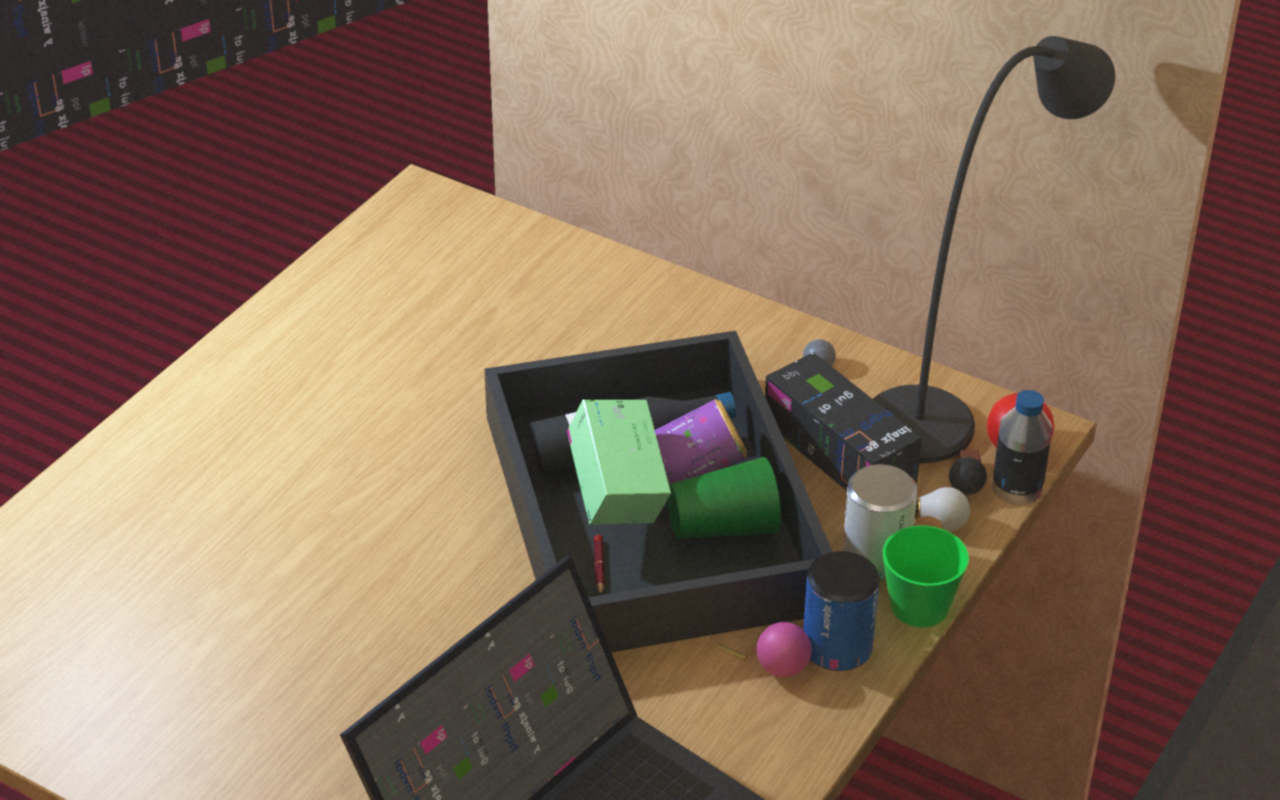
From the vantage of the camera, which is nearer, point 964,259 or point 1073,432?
point 1073,432

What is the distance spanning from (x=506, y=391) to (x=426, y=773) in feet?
2.065

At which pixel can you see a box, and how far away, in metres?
(618, 461), 2.617 metres

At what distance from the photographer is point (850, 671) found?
2552 millimetres

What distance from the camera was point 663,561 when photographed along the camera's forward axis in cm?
267.0

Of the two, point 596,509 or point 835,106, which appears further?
point 835,106

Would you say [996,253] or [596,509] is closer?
[596,509]

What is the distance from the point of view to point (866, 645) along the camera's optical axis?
8.327 ft

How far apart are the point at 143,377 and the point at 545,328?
1.569 meters

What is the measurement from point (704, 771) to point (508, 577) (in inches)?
13.85

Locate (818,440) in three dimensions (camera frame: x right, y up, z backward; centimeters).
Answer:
(20.2, -4.6, -276.7)

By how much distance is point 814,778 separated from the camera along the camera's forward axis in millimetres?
2441

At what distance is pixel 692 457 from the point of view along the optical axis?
2.693 m

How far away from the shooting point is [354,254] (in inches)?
121.70

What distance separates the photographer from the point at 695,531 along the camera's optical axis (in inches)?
104.41

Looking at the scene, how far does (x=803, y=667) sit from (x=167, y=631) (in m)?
0.674

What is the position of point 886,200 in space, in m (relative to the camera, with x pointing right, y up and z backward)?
(0.314, 0.254, -3.110)

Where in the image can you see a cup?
(726, 502)

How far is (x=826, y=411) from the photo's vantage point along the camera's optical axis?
2757 millimetres
